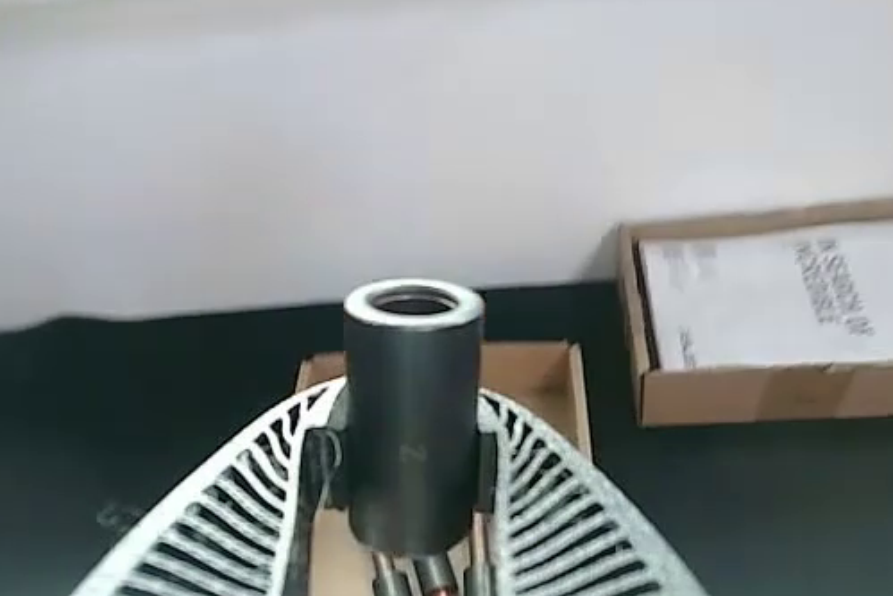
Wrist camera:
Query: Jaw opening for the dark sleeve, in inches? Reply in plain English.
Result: Edge to edge, the dark sleeve spans 0.7 inches.
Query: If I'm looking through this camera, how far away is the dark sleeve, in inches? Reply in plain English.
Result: The range from the camera to the dark sleeve is 4.4 inches.
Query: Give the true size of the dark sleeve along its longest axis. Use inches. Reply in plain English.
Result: In the real world, the longest dimension of the dark sleeve is about 1.6 inches.
